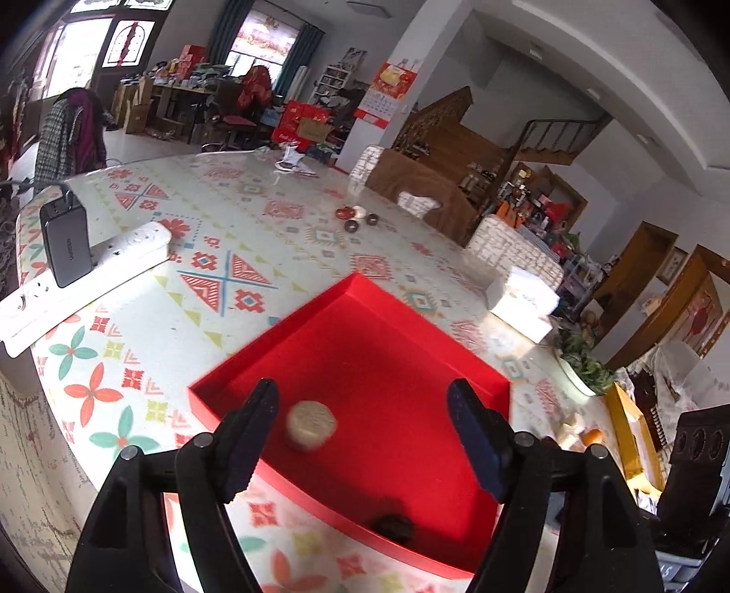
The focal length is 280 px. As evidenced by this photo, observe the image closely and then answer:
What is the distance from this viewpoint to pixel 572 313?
10.452 ft

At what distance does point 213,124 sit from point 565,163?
5.240 metres

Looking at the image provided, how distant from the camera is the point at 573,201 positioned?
11.704 ft

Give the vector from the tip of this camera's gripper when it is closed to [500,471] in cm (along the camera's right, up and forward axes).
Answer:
(3.8, -1.1, -6.8)

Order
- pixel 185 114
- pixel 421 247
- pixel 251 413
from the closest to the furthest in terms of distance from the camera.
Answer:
pixel 251 413
pixel 421 247
pixel 185 114

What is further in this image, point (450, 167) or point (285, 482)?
point (450, 167)

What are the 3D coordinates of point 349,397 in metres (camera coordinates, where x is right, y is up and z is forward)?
(-0.013, -0.077, 0.233)

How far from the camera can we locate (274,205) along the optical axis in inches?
17.86

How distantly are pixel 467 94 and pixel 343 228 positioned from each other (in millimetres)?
4968

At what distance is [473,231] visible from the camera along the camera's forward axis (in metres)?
0.962

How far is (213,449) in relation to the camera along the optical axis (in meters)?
0.065

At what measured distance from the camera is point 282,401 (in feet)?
0.662

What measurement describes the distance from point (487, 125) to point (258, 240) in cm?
530.2

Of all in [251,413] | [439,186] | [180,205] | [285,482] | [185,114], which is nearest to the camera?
[251,413]

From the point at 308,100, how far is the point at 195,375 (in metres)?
7.150

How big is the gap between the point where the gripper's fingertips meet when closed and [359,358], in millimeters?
144

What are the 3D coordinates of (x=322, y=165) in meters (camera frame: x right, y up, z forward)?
(-0.135, 0.457, 0.813)

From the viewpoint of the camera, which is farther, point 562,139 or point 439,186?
point 562,139

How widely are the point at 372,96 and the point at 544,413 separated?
2.778m

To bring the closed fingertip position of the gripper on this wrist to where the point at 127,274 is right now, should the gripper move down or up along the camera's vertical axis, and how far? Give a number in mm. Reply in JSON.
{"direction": "up", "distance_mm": 67}

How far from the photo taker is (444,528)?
0.545 ft

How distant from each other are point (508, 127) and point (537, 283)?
5.022 meters

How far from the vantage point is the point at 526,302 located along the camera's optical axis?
487 millimetres

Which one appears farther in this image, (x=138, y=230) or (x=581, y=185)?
(x=581, y=185)

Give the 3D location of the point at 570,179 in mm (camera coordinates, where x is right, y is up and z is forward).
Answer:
(3496, 2180, 3453)

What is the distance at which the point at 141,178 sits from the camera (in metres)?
0.340

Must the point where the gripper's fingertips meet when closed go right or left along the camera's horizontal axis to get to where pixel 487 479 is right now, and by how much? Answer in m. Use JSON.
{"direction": "right", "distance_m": 0.037}
